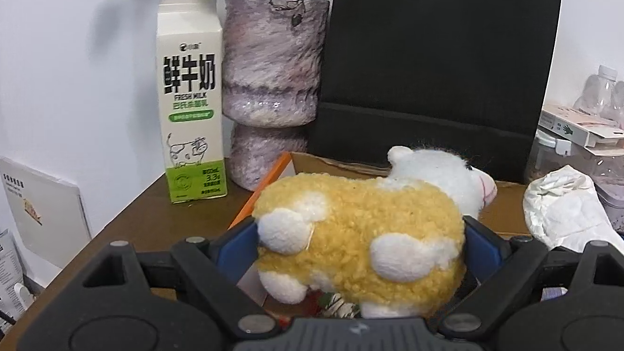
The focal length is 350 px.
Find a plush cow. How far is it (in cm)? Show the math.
Location: (362, 235)
Endpoints: (257, 231), (463, 231)
Span in pixels = 463 − 257 = 206 px
Real span ≈ 7.9 cm
Distance = focal length × real span / span in pixels = 350 × 7.9 / 206 = 13.4 cm
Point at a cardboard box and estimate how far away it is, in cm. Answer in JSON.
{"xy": [503, 203], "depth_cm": 37.9}
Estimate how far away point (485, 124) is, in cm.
38.0
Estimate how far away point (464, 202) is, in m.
0.16
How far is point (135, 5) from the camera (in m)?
0.47
